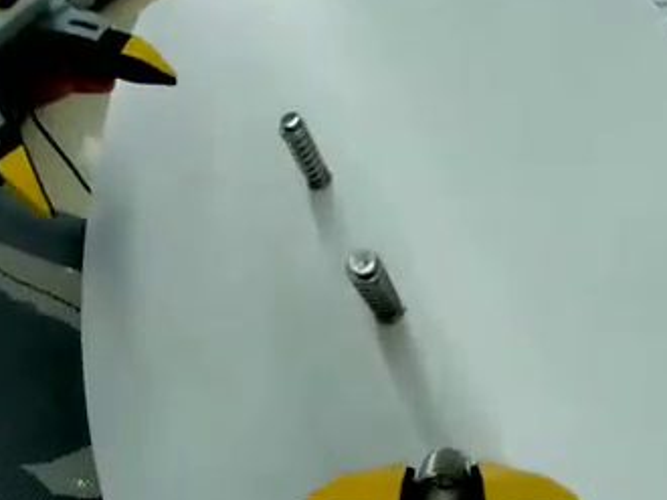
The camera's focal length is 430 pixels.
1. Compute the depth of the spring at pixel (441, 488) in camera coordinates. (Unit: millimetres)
100
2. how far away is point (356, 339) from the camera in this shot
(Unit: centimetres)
22
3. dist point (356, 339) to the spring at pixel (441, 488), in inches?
5
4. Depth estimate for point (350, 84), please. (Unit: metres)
0.32
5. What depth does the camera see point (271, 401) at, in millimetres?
217
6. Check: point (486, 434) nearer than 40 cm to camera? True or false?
true
